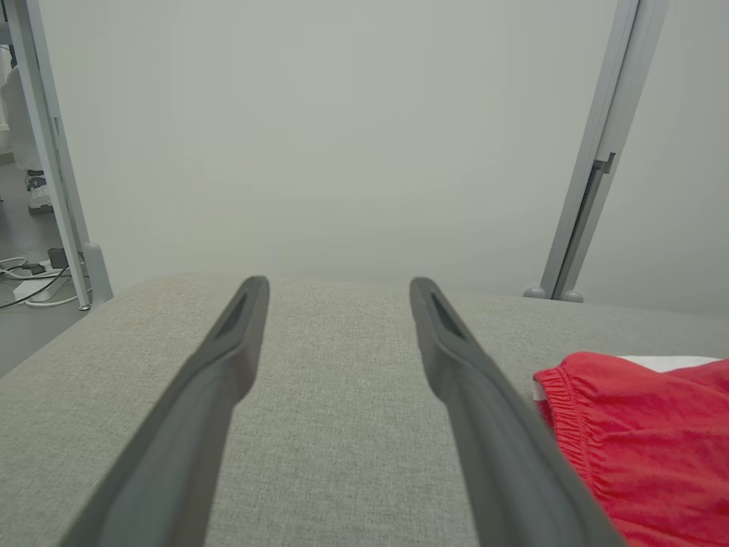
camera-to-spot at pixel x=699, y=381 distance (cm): 24.3
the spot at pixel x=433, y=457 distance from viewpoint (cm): 23.7
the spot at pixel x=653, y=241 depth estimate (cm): 68.2
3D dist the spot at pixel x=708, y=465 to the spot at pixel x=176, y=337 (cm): 38.4
